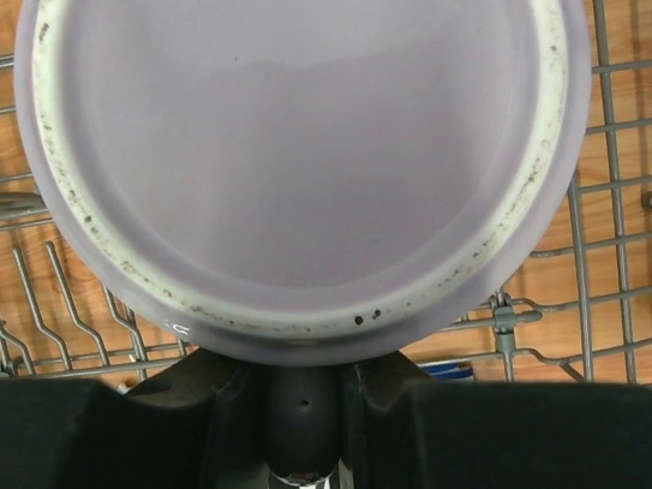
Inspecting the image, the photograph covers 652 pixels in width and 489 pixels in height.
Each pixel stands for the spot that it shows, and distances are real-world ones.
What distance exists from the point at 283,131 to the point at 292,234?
17 millimetres

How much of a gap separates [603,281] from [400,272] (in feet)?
0.880

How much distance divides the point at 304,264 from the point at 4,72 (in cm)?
32.9

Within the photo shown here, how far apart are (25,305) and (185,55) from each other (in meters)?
0.325

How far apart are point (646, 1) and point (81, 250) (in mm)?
322

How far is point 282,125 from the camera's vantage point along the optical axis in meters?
0.076

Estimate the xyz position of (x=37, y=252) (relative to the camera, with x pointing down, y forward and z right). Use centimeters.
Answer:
(0.6, 32.2, -19.9)

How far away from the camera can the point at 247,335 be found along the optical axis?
7.7 centimetres

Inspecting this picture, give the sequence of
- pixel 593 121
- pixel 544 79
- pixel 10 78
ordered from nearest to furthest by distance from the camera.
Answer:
pixel 544 79
pixel 593 121
pixel 10 78

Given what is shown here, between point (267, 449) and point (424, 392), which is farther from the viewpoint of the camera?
point (267, 449)

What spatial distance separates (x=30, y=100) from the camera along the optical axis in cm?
7.7

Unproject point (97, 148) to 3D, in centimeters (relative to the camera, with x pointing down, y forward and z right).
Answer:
(-1.6, 7.9, -3.9)

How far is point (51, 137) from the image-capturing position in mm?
77

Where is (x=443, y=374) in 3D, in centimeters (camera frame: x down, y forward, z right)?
(8.3, 30.0, 7.6)

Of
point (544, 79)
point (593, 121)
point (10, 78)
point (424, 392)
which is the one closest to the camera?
point (424, 392)

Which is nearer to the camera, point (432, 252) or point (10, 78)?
point (432, 252)

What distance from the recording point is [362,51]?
0.248 ft

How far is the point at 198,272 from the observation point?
0.253ft

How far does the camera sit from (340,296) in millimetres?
76

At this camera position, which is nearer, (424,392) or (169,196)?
(424,392)

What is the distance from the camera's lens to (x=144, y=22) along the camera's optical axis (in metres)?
0.078

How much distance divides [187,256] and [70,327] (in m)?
0.302

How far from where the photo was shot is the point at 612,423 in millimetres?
32
